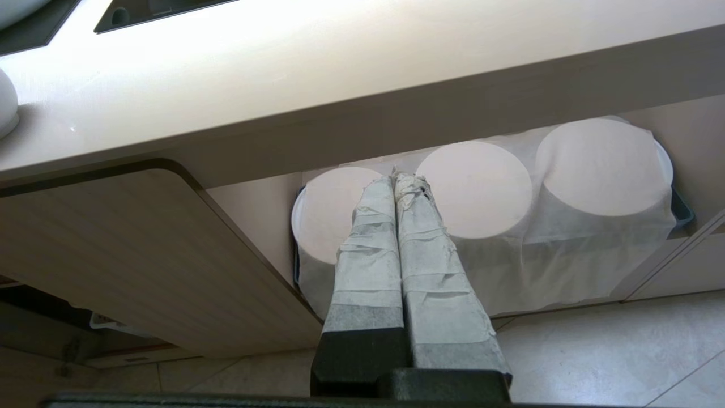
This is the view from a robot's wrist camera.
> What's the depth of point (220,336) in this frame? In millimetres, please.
approximately 936 millimetres
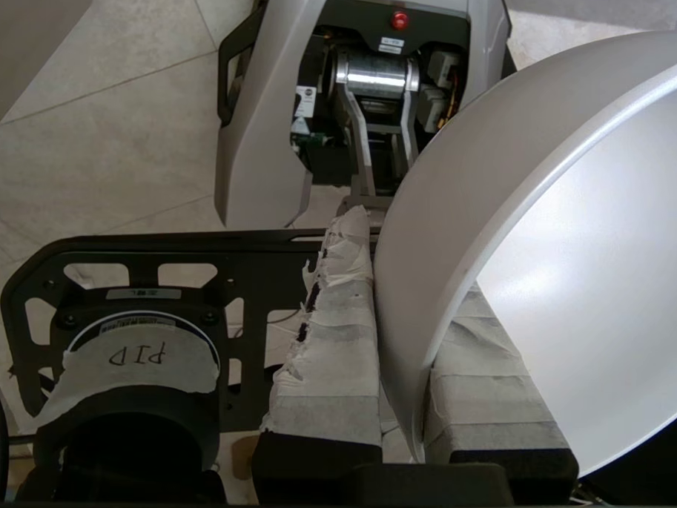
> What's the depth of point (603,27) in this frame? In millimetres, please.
approximately 1139 millimetres
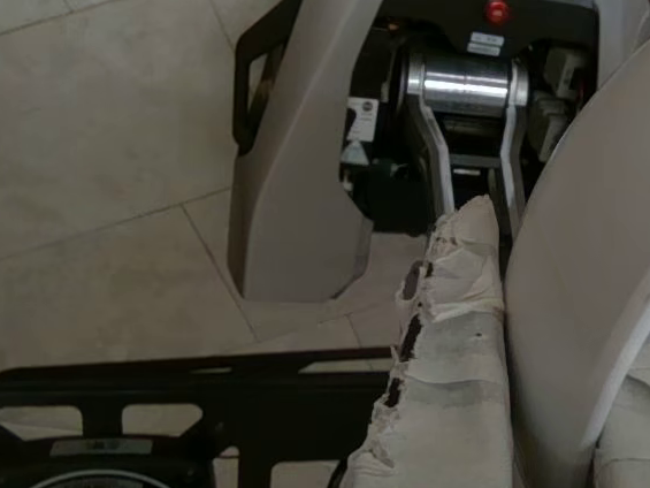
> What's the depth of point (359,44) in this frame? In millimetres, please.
approximately 890 millimetres
